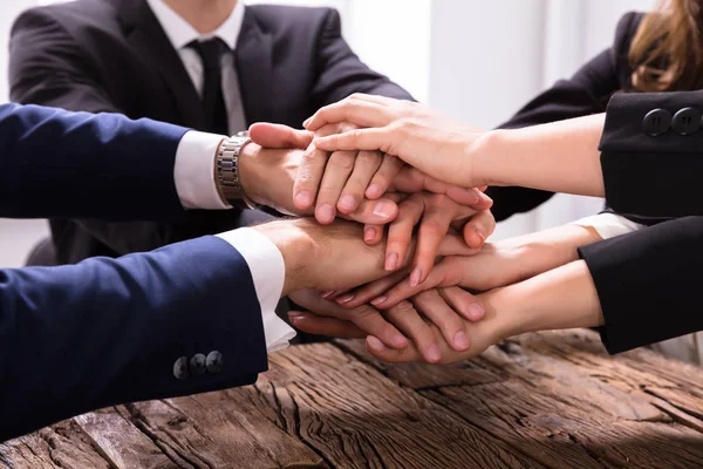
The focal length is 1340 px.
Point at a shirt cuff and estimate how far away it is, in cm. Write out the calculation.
Pixel: (264, 281)
Opposite edges: (248, 228), (284, 347)
Size in the image = sqrt((284 - 248)**2 + (347 - 228)**2) = 124 px
Actual size ~ 9.5 cm
Depth = focal length * actual size / size in the image = 1340 * 9.5 / 124 = 102.7 cm
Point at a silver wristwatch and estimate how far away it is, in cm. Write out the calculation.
Pixel: (231, 170)
Opposite edges: (230, 137), (233, 205)
Size in the image = sqrt((233 - 230)**2 + (205 - 137)**2) = 68 px
Actual size ~ 6.7 cm
Depth = focal length * actual size / size in the image = 1340 * 6.7 / 68 = 132.0 cm
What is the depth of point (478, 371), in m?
1.177
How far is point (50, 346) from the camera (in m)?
0.920
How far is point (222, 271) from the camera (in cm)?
98.3
